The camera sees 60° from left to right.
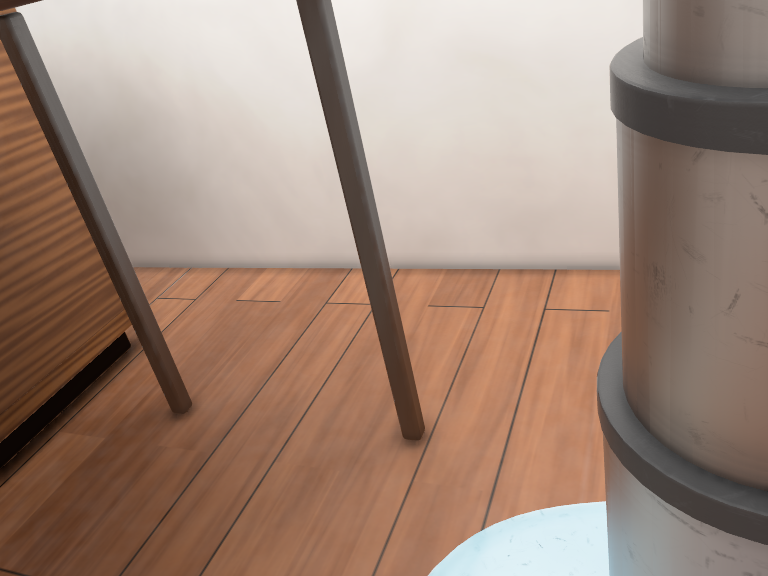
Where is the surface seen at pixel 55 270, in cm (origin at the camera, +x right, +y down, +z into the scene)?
(-65.3, -3.5, 132.5)

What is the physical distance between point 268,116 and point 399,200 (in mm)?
370

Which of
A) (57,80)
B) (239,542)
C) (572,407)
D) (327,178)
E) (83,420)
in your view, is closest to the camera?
(239,542)

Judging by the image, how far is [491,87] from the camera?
4.472 ft

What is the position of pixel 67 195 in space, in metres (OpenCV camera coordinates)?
(-0.640, -0.187, 1.348)

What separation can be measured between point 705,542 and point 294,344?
4.076 feet

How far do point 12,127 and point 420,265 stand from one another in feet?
3.016

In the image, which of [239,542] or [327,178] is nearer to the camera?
[239,542]

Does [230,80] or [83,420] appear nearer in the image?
[83,420]

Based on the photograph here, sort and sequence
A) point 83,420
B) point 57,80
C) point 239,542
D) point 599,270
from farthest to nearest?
point 57,80 → point 599,270 → point 83,420 → point 239,542

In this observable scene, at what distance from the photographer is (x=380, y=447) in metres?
1.143

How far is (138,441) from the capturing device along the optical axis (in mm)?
1289

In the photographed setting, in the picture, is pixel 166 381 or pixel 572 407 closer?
pixel 572 407

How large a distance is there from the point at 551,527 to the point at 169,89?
141.5 centimetres

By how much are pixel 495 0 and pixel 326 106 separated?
23.43 inches

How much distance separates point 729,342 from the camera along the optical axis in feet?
0.786

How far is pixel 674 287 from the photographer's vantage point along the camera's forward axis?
0.249 m

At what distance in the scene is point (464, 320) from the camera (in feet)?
4.682

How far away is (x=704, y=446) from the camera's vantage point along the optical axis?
0.271m

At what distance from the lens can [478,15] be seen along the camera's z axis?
1.297m

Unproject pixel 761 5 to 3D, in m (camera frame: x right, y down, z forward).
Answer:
(0.108, -0.081, 0.191)

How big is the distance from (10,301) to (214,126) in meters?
0.654

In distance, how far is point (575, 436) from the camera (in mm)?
1076
